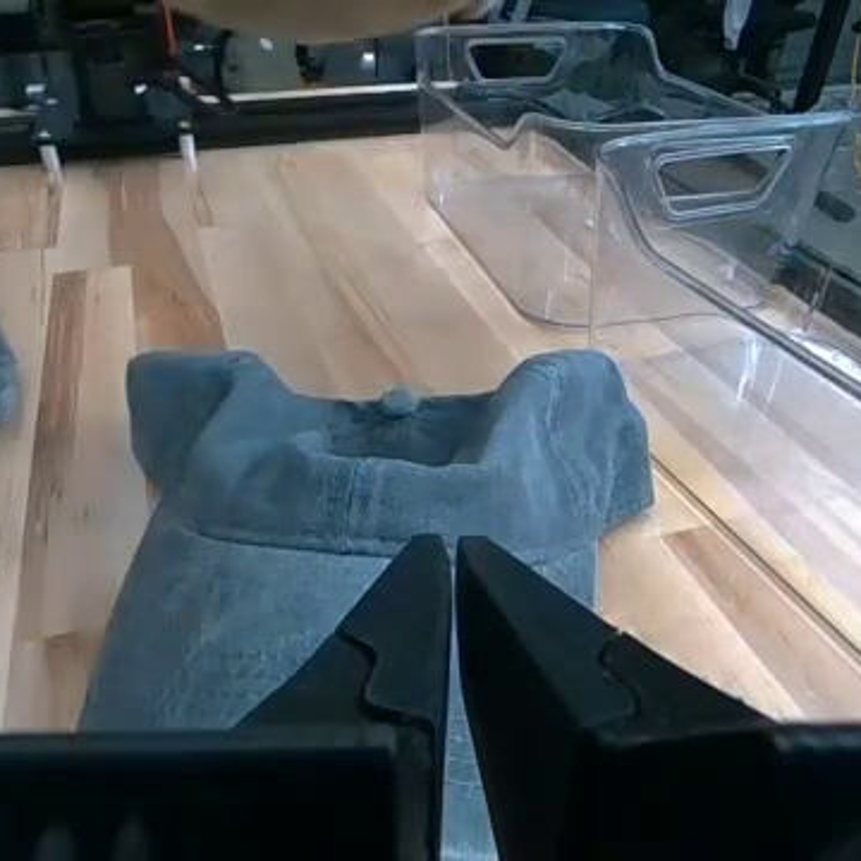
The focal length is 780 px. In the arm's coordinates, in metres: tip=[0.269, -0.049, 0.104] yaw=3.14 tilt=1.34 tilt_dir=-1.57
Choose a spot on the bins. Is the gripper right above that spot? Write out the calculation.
Bins: pixel (733, 218)
Where the gripper would land: below the image
Gap right in the image ≈ 0.160 m
Gap up in the image ≈ 0.300 m
Image right, in the arm's axes = (cos(yaw), sin(yaw)) = (cos(3.14), sin(3.14)) = (-1.000, 0.002)
Image up, in the arm's axes = (-sin(yaw), cos(yaw)) = (-0.002, -1.000)
Move = gap right · image right + gap up · image up = 0.160 · (-1.000, 0.002) + 0.300 · (-0.002, -1.000) = (-0.161, -0.300) m
Goal = tip + move = (0.269, -0.049) + (-0.161, -0.300) = (0.108, -0.349) m
Length of the move = √((-0.161)² + (-0.300)²) = 0.340 m
Lined up (within 0.02 m)? 0.340 ≥ 0.02, so no
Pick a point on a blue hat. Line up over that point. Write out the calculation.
Blue hat: pixel (374, 505)
Where the gripper would land: below the image
Gap right in the image ≈ -0.016 m
Gap up in the image ≈ 0.088 m
Image right, in the arm's axes = (cos(yaw), sin(yaw)) = (cos(3.14), sin(3.14)) = (-1.000, 0.002)
Image up, in the arm's axes = (-sin(yaw), cos(yaw)) = (-0.002, -1.000)
Move = gap right · image right + gap up · image up = -0.016 · (-1.000, 0.002) + 0.088 · (-0.002, -1.000) = (0.016, -0.088) m
Goal = tip + move = (0.269, -0.049) + (0.016, -0.088) = (0.285, -0.137) m
Length of the move = √(0.016² + (-0.088)²) = 0.089 m
Lined up before the move (within 0.02 m)? 0.089 ≥ 0.02, so no
